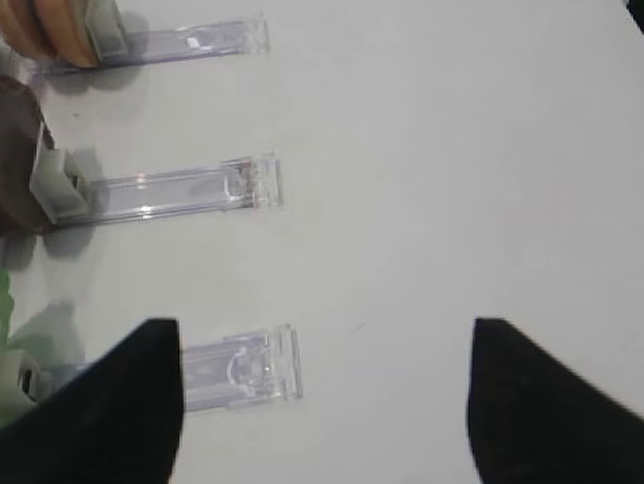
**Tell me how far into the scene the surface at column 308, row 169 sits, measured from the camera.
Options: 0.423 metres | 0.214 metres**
0.423 metres

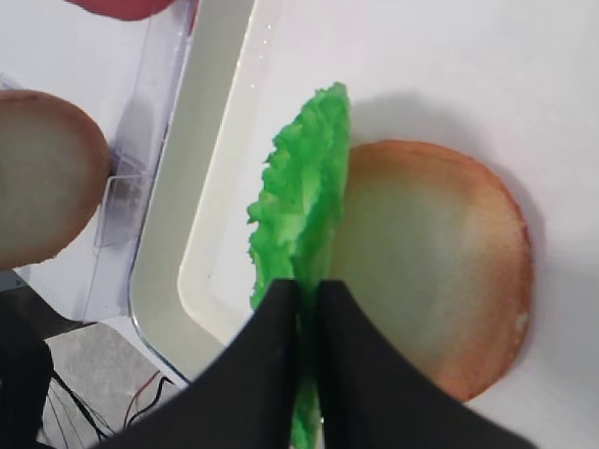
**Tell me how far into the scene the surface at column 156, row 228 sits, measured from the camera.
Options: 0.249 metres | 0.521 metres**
0.249 metres

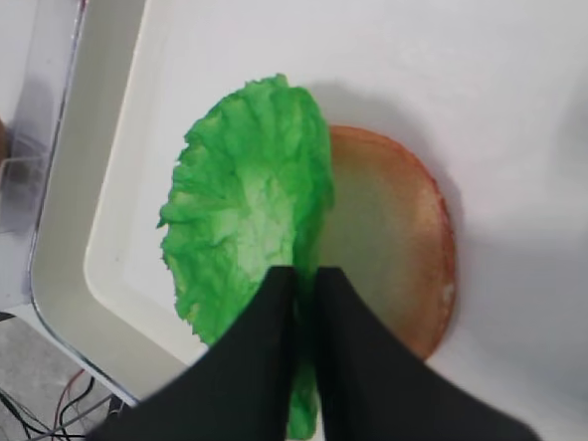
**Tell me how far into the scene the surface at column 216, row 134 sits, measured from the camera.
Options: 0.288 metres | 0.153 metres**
0.153 metres

